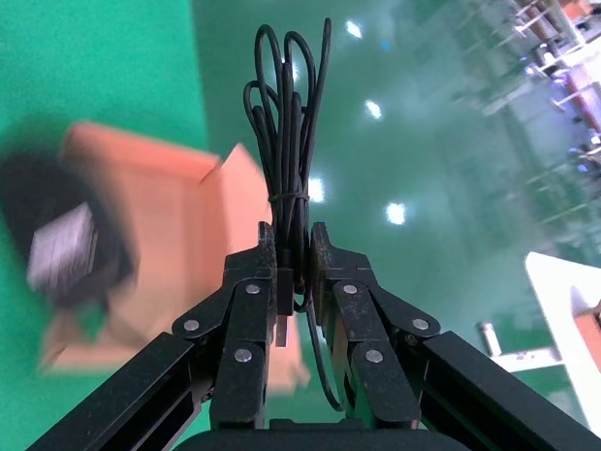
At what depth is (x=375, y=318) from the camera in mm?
103

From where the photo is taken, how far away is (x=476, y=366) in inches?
3.56

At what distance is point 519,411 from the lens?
0.258ft

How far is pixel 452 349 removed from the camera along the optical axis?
0.312 ft

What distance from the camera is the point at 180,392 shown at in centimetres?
8.9

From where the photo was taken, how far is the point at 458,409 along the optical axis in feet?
0.299

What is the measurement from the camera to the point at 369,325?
100 millimetres

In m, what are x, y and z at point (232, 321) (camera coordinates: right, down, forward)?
(-0.016, 0.022, 0.098)

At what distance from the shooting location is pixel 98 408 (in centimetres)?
7.2

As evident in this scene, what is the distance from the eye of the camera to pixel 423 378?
100 millimetres
